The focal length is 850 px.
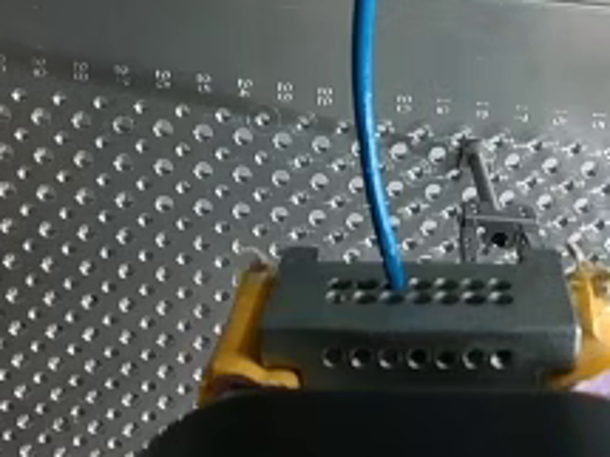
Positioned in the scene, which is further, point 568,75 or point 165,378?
point 165,378

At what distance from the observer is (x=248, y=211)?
0.457m

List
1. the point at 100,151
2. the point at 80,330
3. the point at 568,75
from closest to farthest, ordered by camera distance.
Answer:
the point at 568,75 < the point at 100,151 < the point at 80,330

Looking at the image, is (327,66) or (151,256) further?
(151,256)

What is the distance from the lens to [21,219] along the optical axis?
0.467m

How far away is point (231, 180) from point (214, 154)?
1.5cm

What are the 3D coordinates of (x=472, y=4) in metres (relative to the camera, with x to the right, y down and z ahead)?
(0.080, -0.108, 0.406)

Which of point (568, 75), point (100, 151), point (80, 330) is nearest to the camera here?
point (568, 75)

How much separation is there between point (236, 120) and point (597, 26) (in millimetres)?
184

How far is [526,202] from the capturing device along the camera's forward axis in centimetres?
43.6

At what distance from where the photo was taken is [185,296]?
47.4cm

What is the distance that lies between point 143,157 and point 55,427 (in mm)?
173

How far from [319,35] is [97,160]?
0.428 feet

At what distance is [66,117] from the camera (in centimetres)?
44.6

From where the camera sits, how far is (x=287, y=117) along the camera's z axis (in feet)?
1.424

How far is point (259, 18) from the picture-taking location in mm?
419

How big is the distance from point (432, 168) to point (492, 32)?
0.243 feet

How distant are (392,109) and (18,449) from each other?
29.5 centimetres

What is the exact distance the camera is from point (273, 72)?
427 millimetres

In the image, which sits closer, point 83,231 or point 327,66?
point 327,66

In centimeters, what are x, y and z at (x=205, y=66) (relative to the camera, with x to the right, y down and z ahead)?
(-4.8, -7.9, 43.0)

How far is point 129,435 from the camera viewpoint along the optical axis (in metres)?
0.507

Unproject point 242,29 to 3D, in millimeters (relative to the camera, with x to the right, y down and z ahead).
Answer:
(-30, -96, 422)
